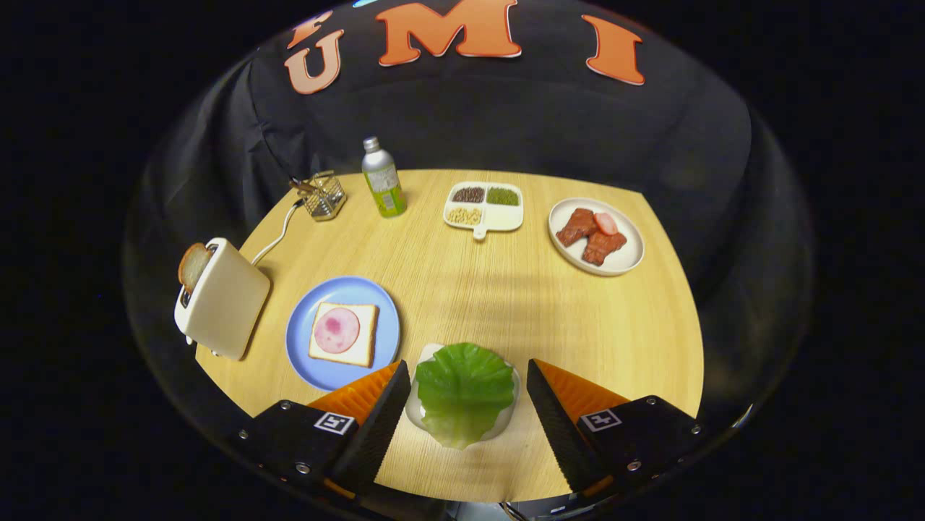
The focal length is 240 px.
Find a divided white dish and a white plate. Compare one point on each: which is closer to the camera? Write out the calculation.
Divided white dish: at (484, 206), depth ≈ 47.2 cm
White plate: at (614, 264), depth ≈ 36.9 cm
Depths: 36.9 < 47.2
Answer: white plate
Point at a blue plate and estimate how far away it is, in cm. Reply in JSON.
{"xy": [345, 289], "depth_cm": 35.6}
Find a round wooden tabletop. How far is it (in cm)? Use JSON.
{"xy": [506, 304], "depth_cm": 34.8}
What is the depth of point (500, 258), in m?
0.399
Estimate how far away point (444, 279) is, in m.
0.382
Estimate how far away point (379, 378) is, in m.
0.116
